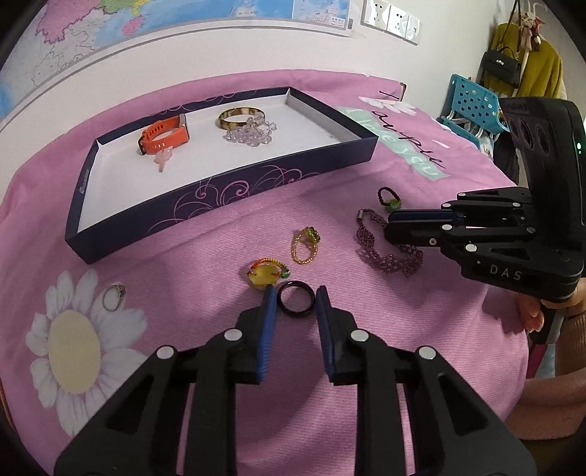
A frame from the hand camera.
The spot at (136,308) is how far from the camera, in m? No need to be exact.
Approximately 0.11 m.
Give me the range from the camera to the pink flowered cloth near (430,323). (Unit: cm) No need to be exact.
12 cm, roughly.
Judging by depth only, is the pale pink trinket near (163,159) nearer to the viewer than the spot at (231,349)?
Nope
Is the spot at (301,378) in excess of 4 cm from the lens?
Yep
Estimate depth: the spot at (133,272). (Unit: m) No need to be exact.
0.12 m from the camera.
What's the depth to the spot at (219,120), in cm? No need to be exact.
The spot at (219,120) sits about 24 cm away.
